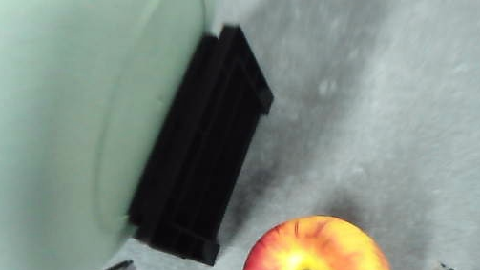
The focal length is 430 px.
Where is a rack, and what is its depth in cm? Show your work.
Position in the image: (202, 148)
Endpoints: (166, 251), (244, 35)
Size in the image = √((244 − 166)² + (251 − 35)²) = 230 px
Actual size ≈ 11.9 cm
Distance from the camera = focal length × actual size / size in the image = 430 × 11.9 / 230 = 22.2 cm
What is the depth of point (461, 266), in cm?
23.7
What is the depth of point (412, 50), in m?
0.281
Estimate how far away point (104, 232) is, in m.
0.177
